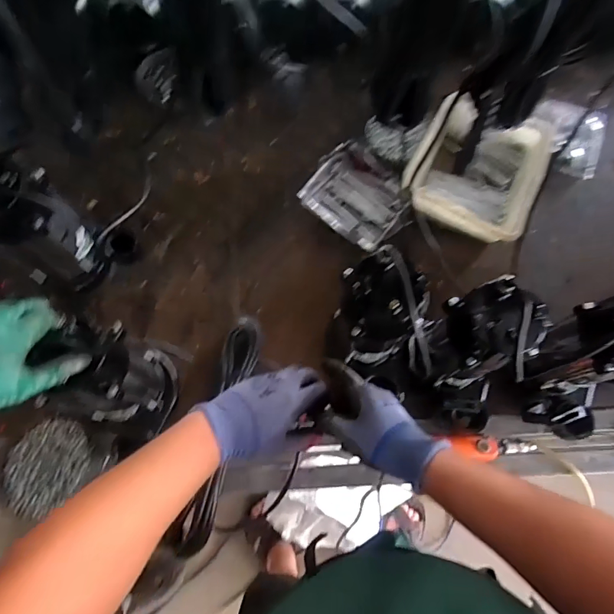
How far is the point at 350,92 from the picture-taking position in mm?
917

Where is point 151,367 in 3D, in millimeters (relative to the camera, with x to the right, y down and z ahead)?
(-227, 88, 631)

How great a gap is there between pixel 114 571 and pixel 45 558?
0.055 metres

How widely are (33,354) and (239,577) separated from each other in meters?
1.131

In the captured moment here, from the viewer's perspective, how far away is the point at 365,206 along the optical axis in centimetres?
80.4

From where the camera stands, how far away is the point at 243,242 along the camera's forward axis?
0.792 meters

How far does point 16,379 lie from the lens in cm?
38.6

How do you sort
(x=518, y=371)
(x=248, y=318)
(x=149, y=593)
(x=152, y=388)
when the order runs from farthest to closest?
(x=149, y=593), (x=248, y=318), (x=152, y=388), (x=518, y=371)

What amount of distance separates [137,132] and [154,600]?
1.219 m

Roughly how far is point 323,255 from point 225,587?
103.2cm

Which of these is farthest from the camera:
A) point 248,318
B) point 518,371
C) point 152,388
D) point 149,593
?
point 149,593

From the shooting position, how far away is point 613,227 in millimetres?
827

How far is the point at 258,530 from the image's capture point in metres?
1.286

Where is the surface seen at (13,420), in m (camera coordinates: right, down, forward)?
(-0.460, 0.177, 0.676)

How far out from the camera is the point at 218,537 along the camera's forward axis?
1.315m

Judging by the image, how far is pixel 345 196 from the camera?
2.645ft

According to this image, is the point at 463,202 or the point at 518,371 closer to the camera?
the point at 518,371

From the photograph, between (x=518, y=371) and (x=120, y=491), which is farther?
(x=518, y=371)

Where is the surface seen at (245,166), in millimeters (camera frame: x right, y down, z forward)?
(-121, -274, 843)

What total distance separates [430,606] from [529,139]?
31.33 inches

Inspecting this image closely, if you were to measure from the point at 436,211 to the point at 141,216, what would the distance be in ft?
1.717

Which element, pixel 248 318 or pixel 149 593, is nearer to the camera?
pixel 248 318

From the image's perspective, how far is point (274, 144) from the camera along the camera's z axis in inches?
33.61
